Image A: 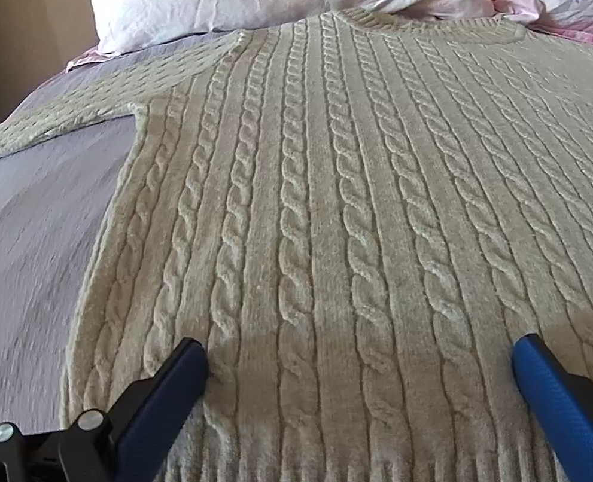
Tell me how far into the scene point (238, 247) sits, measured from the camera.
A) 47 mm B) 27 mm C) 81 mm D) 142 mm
D) 142 mm

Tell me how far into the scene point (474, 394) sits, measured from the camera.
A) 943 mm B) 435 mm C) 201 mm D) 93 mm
D) 93 mm

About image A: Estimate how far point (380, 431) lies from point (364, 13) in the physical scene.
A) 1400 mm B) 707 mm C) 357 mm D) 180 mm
C) 357 mm

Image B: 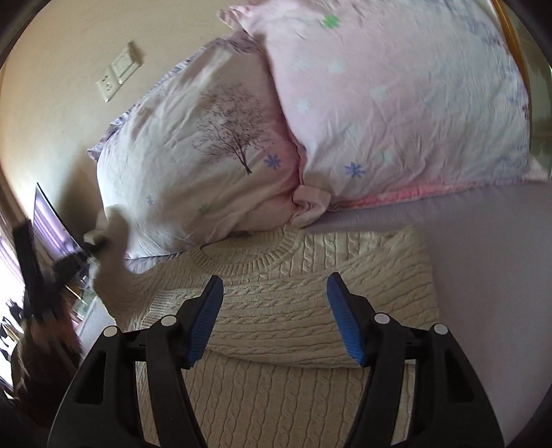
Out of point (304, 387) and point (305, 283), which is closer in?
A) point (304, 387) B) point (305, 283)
A) point (304, 387)

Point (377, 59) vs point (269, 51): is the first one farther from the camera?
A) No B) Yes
A) No

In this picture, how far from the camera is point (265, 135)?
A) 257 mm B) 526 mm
A) 257 mm

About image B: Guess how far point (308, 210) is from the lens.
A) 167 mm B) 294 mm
B) 294 mm

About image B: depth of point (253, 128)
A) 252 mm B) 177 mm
A) 252 mm

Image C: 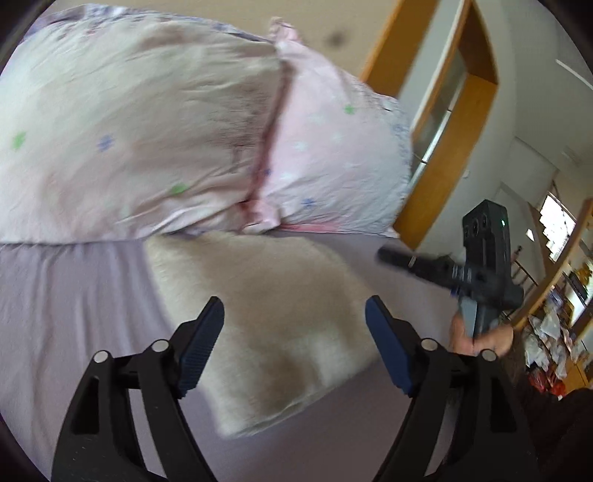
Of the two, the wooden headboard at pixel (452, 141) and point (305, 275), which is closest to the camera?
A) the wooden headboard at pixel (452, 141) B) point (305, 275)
B) point (305, 275)

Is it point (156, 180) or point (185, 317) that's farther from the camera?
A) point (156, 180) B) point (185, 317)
A) point (156, 180)

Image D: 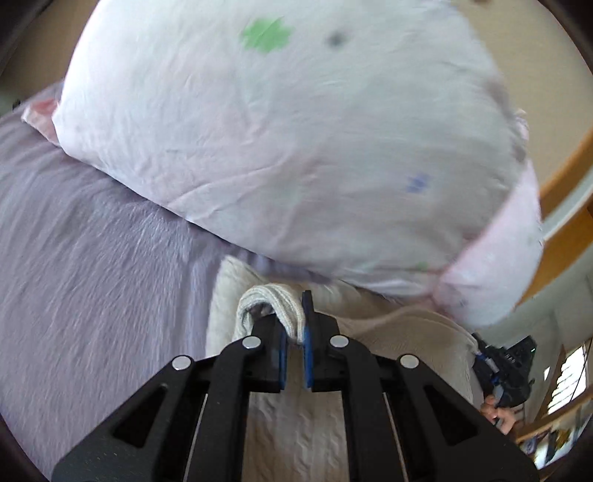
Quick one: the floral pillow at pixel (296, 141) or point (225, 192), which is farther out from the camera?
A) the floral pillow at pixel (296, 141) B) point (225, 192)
B) point (225, 192)

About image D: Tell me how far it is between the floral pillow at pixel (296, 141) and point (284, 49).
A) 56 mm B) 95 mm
A) 56 mm

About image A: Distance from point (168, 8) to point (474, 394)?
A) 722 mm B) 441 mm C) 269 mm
B) 441 mm

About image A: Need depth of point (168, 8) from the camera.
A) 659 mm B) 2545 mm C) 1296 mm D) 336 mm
D) 336 mm

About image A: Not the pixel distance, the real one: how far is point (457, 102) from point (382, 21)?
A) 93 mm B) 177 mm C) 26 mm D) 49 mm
B) 177 mm

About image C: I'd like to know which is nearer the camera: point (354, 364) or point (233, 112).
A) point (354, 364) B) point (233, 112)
A) point (354, 364)

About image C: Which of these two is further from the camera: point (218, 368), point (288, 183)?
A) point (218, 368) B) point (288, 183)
B) point (288, 183)

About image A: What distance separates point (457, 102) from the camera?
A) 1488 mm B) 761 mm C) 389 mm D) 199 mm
D) 199 mm

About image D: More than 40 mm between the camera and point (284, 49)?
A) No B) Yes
B) Yes

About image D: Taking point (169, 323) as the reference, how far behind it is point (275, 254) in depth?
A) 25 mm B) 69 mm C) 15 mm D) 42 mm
B) 69 mm

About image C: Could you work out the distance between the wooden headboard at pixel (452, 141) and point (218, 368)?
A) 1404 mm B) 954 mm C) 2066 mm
C) 2066 mm

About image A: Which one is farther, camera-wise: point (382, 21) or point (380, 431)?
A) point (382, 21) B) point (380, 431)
A) point (382, 21)

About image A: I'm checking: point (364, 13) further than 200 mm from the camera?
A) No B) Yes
B) Yes

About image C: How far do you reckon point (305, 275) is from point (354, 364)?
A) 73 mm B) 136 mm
B) 136 mm

